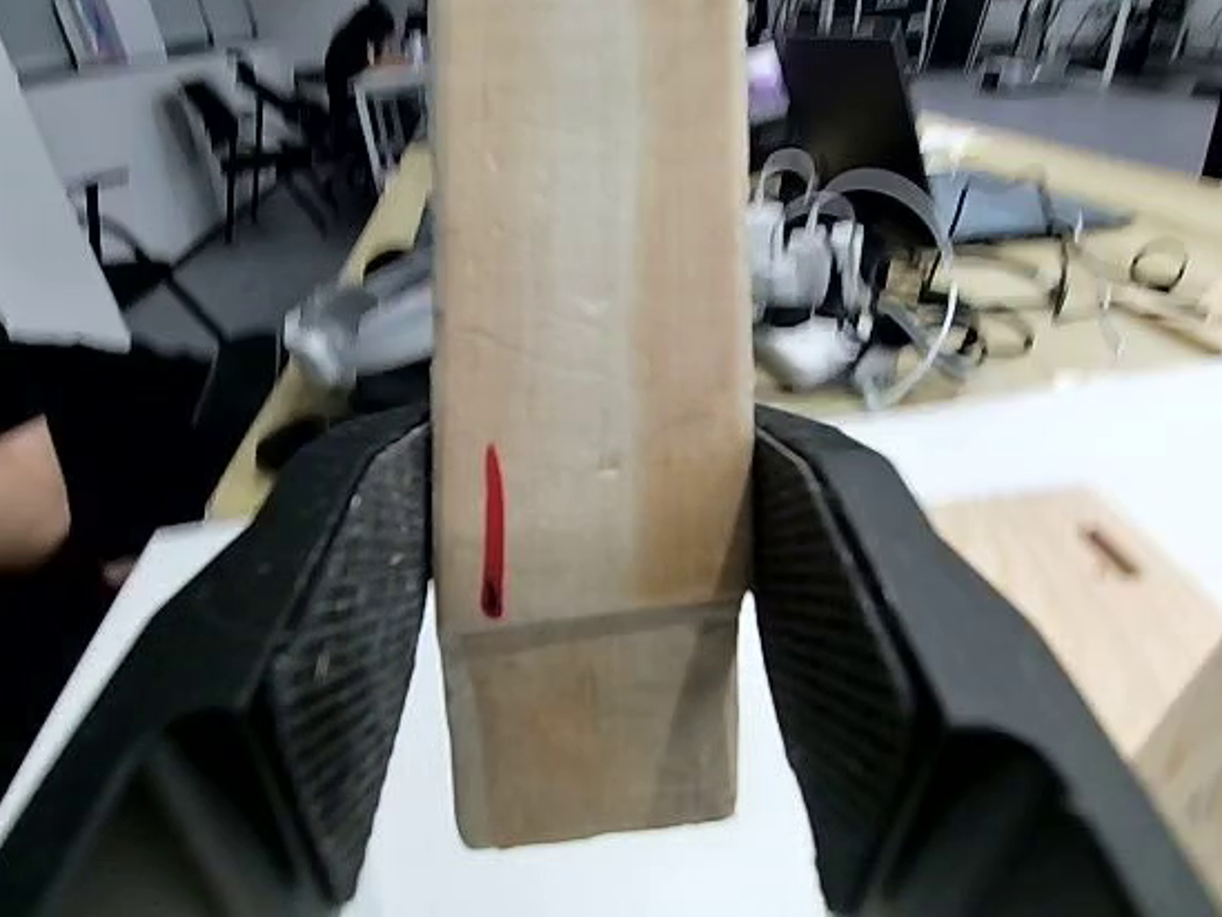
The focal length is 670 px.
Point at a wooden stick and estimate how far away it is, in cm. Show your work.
Pixel: (593, 390)
Opposite edges: (437, 348), (749, 348)
Size in pixels = 749 - 437 = 312 px
Real size ≈ 3.8 cm
Depth = focal length * real size / size in pixels = 670 * 3.8 / 312 = 8.2 cm
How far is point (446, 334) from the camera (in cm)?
8.2
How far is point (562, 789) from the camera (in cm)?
8.6
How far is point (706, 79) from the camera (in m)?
0.085
